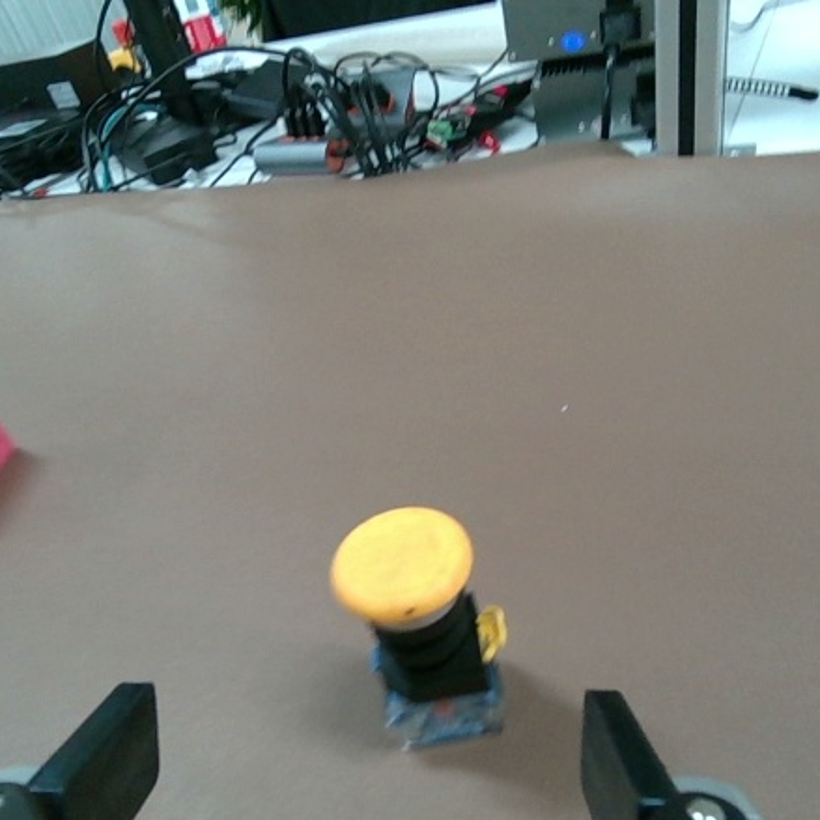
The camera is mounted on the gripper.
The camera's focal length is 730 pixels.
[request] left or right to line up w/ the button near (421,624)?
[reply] right
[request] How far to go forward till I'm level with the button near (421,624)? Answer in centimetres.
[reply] 2.9
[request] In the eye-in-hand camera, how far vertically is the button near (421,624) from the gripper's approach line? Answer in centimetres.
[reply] up: 1.5
